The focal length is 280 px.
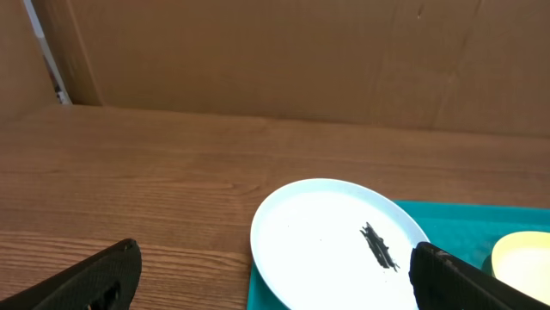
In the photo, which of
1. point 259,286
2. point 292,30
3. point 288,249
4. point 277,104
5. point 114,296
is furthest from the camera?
point 277,104

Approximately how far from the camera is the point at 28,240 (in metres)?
0.30

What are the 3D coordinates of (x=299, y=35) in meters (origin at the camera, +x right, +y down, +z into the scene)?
(0.043, -0.228, 0.529)

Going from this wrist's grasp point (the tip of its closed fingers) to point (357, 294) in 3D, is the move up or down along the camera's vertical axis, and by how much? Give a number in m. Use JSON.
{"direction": "down", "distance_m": 0.092}

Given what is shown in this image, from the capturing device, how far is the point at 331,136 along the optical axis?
0.56 metres

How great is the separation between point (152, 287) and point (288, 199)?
0.16m

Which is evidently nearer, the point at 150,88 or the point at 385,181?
the point at 385,181

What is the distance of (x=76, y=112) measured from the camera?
0.59 metres

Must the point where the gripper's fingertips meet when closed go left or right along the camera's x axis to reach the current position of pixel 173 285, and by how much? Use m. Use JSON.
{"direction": "left", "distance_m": 0.096}

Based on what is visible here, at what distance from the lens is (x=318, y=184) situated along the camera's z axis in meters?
0.35

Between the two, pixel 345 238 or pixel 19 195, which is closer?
pixel 345 238

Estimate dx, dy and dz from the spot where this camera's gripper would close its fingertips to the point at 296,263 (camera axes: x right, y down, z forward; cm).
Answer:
(2.0, 7.1, 17.7)

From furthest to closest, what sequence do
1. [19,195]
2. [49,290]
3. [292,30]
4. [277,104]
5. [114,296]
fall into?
[277,104]
[292,30]
[19,195]
[114,296]
[49,290]

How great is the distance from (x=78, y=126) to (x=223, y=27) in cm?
33.9

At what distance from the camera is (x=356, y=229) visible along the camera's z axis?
1.034ft

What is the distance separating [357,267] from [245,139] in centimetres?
32.2

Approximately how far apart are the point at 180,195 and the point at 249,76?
0.31 meters

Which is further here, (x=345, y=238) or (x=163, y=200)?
(x=163, y=200)

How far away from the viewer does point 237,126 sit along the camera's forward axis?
573 mm

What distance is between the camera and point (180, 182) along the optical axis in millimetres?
400

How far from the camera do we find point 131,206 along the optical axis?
0.35 metres

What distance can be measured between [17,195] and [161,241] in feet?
0.72

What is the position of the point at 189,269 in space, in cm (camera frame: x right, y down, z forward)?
(-8.7, 11.3, 27.7)

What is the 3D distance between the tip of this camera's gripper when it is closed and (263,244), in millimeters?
190

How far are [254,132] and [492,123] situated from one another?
1.679ft

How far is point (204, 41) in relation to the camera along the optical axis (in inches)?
21.61

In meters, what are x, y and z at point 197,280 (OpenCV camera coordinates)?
(-0.076, 0.119, 0.266)
